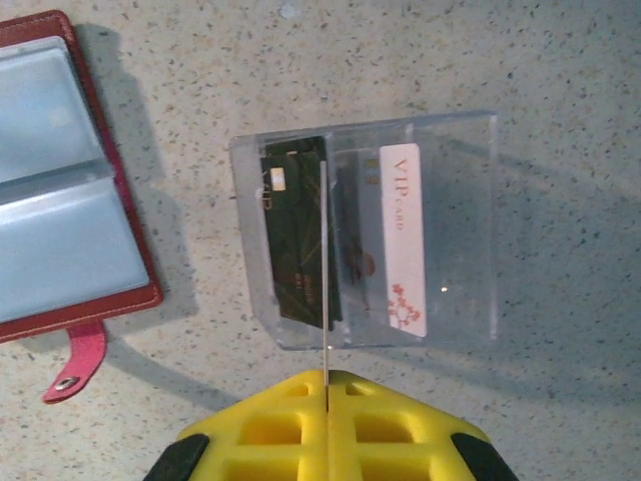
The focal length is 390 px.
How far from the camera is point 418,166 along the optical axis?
0.525 feet

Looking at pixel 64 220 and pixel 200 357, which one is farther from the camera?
pixel 200 357

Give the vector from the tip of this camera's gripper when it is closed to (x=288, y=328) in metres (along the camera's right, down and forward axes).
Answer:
(-0.020, 0.012, 0.125)

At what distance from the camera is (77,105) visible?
196 mm

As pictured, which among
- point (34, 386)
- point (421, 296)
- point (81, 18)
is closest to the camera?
point (421, 296)

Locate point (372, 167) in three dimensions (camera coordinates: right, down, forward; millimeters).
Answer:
(22, -34, 174)

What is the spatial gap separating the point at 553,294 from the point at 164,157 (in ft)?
0.804

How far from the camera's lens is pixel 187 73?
0.670ft

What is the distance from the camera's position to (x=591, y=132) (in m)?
0.222

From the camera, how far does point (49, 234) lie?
21.0 centimetres

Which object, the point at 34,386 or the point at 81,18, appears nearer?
the point at 81,18

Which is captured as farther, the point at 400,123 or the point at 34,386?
the point at 34,386

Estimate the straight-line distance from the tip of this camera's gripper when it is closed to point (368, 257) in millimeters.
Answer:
100

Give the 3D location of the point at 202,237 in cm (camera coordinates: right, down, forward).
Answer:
(-6.8, -0.4, 22.4)

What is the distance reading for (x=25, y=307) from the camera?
0.218 metres

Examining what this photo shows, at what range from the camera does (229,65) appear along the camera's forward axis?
0.205 meters

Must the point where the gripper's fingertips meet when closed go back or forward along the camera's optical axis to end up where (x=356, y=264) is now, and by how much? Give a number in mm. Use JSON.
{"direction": "forward", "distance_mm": 99}

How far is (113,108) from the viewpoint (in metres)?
0.206

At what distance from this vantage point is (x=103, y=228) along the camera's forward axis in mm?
211

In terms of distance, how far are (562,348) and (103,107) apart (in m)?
0.309

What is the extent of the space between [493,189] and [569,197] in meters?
0.047

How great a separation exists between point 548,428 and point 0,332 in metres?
0.350

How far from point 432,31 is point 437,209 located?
0.095m

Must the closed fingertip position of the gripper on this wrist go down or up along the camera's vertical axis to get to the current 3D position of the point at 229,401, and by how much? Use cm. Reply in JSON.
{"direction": "down", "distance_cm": 6.5}

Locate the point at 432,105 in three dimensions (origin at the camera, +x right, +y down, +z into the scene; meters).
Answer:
(0.060, -0.076, 0.214)

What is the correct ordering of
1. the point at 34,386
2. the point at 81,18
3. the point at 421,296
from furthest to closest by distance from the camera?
the point at 34,386 → the point at 81,18 → the point at 421,296

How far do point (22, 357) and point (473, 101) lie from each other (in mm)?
303
